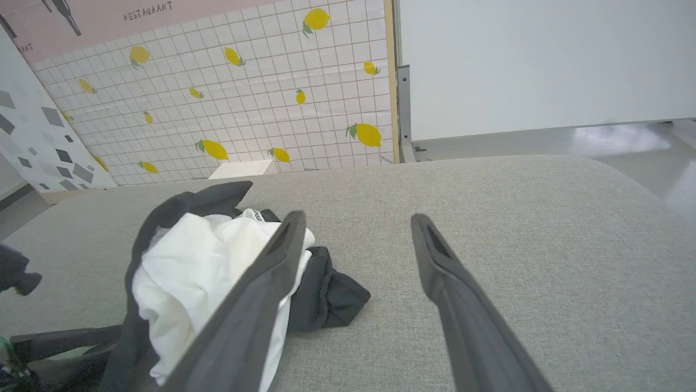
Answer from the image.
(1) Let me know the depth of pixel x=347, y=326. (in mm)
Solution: 225 mm
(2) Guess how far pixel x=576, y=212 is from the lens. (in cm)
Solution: 29.5 cm
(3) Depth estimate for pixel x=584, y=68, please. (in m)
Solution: 0.880 m
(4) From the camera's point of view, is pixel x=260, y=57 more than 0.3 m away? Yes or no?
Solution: yes
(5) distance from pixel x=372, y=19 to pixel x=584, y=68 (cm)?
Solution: 75.5 cm
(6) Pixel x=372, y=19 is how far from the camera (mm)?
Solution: 721 mm
